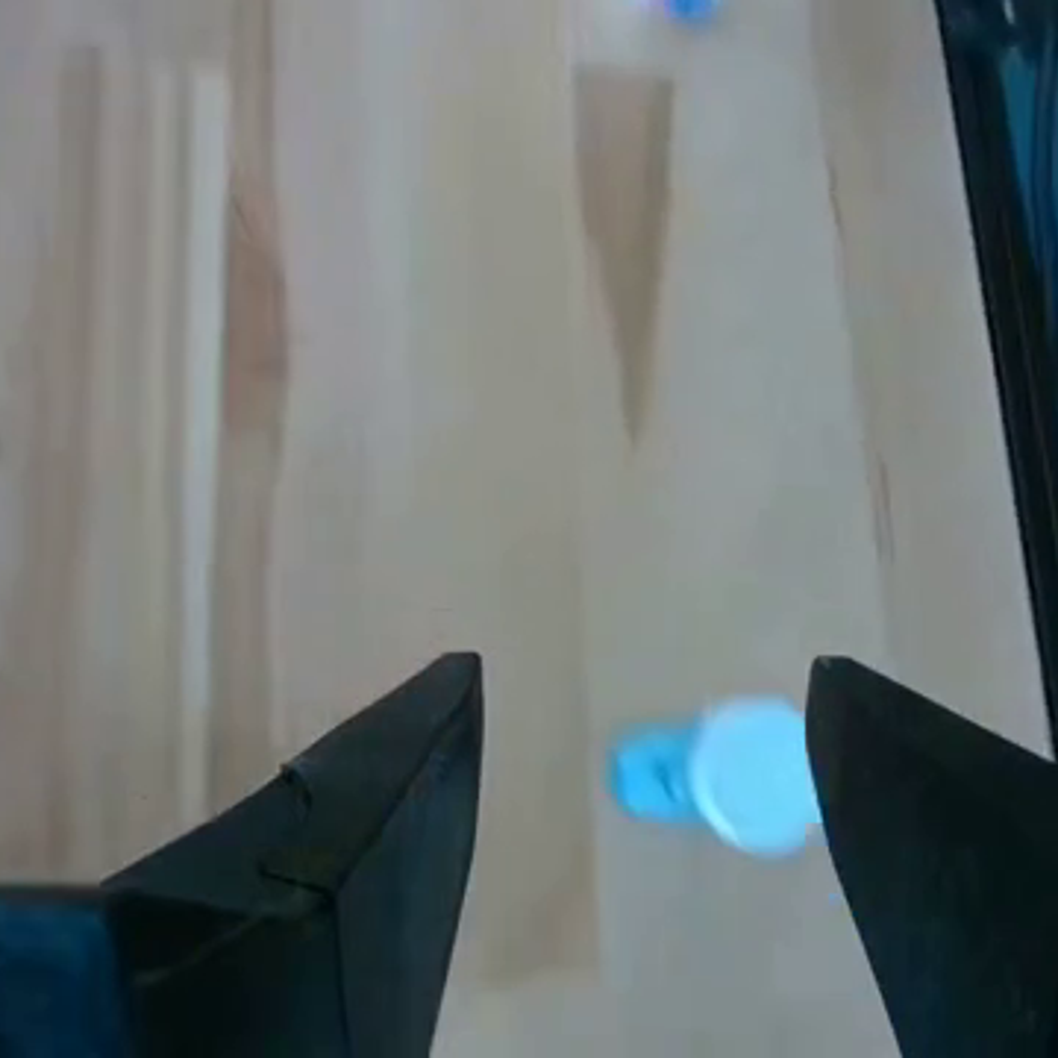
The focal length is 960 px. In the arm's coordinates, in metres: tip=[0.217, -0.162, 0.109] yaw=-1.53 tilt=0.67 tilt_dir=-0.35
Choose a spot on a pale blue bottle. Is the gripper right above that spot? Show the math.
Pale blue bottle: pixel (700, 771)
Going straight down, the gripper lands at: (462, 750)
Offset right in the image ≈ 0.035 m
Offset up in the image ≈ -0.006 m
Image right, in the arm's axes = (cos(yaw), sin(yaw)) = (cos(-1.53), sin(-1.53)) = (0.041, -0.999)
Image up, in the arm's axes = (-sin(yaw), cos(yaw)) = (0.999, 0.041)
Move = offset right × image right + offset up × image up = 0.035 × (0.041, -0.999) + (-0.006) × (0.999, 0.041) = (-0.005, -0.035) m
New position = tip + move = (0.217, -0.162) + (-0.005, -0.035) = (0.212, -0.197) m
Length of the move = √((-0.005)² + (-0.035)²) = 0.035 m
Lined up (within 0.02 m)? 0.035 ≥ 0.02, so no
